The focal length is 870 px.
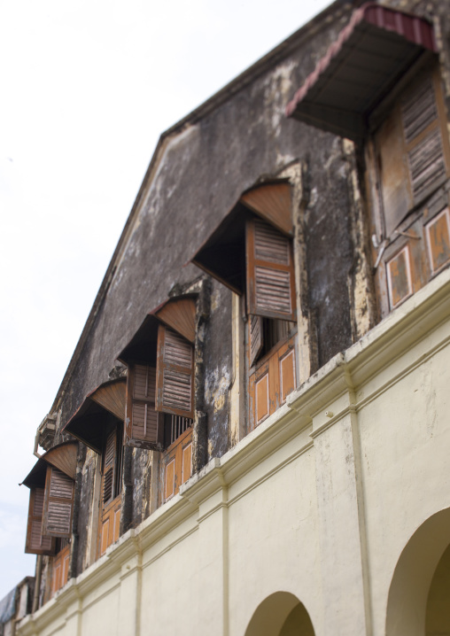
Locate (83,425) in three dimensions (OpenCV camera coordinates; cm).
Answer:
(-188, 143, 1159)

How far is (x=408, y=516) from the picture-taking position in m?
5.39

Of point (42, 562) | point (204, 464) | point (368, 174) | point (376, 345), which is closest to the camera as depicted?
point (376, 345)

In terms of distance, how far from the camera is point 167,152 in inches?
461

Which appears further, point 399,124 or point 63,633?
point 63,633

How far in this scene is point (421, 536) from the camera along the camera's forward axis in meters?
5.34

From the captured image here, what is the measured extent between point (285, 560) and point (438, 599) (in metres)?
1.15

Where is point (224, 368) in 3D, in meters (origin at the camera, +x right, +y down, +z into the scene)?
(0.00, 0.51, 8.68)

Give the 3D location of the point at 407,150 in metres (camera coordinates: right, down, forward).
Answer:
(1.39, -1.28, 6.65)

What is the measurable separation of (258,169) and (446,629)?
480cm

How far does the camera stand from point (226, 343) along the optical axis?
8781mm

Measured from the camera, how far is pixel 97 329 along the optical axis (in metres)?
13.5

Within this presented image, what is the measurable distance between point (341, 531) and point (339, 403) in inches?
35.9

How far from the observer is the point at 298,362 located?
7293 millimetres

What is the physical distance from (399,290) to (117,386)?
506cm

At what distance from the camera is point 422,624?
5430 mm

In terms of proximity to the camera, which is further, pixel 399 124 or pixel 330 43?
pixel 330 43

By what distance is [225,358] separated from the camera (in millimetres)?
8719

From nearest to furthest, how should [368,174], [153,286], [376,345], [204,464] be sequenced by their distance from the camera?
[376,345] < [368,174] < [204,464] < [153,286]

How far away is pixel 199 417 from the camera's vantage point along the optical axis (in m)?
8.78

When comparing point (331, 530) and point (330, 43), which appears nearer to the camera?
point (331, 530)

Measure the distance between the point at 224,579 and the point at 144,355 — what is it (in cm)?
334

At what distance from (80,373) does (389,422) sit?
883cm
